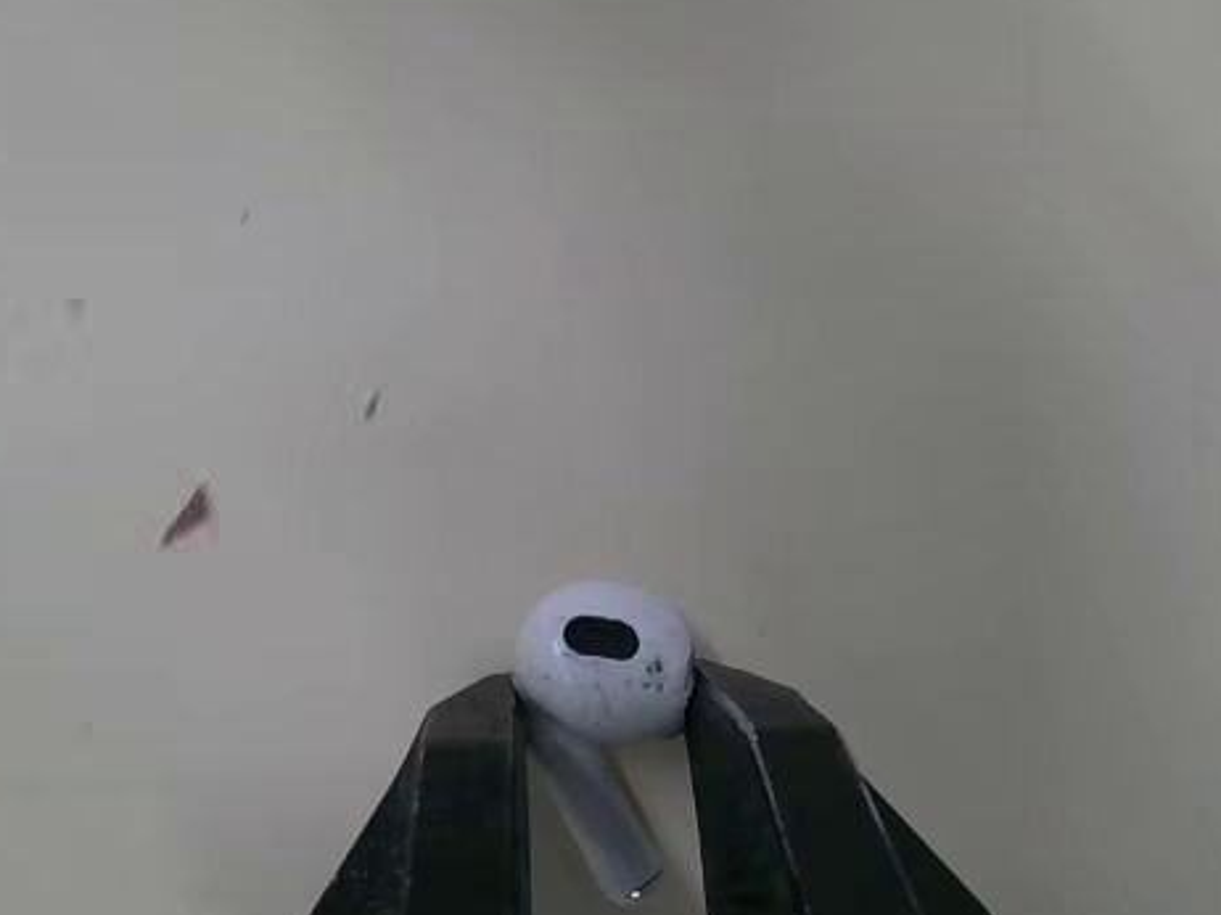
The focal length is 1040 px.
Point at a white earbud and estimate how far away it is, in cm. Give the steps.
Position in the image: (601, 649)
Endpoints: (576, 841), (618, 586)
Span in the image = sqrt((618 - 576)^2 + (841 - 586)^2) = 258 px
True span: about 2.5 cm
Distance from the camera = focal length * true span / span in the image = 1040 * 2.5 / 258 = 10.1 cm
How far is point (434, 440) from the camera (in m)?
0.11
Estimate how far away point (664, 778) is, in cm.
9.6
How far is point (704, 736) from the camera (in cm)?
9.0
